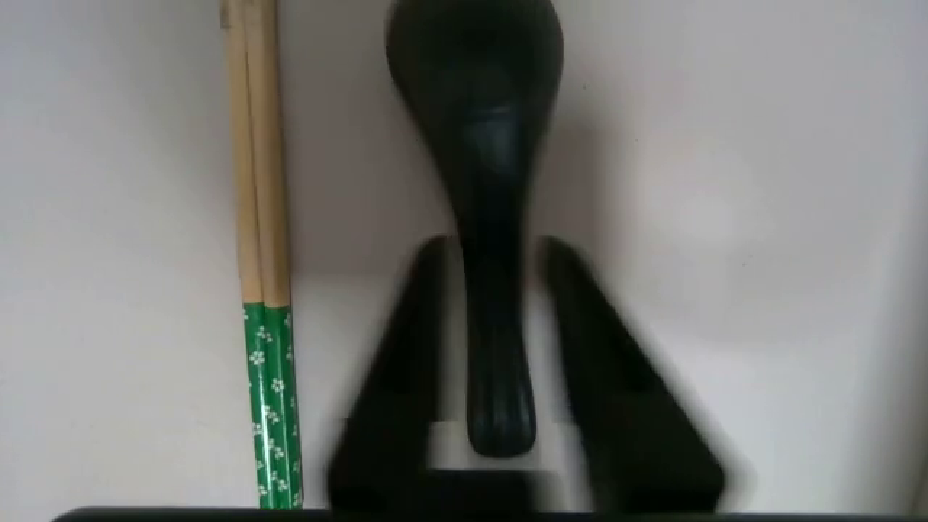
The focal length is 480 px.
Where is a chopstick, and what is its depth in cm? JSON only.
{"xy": [263, 231], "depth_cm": 13.2}
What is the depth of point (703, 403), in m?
0.164
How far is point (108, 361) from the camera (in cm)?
14.5
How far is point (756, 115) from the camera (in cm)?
13.9
